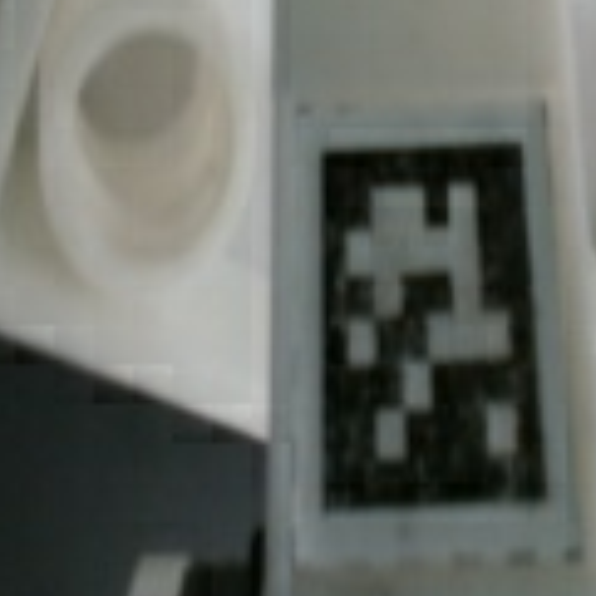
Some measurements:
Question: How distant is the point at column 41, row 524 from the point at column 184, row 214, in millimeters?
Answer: Just about 59 millimeters.

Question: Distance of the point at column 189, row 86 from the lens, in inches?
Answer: Estimated at 6.4 inches.

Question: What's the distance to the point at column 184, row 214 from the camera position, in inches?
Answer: Roughly 6.4 inches from the viewpoint.

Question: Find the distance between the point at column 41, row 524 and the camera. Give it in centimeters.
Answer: It's about 18.9 centimeters away.

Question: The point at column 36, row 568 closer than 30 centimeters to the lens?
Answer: Yes

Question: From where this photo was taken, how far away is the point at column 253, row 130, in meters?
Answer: About 0.158 meters.

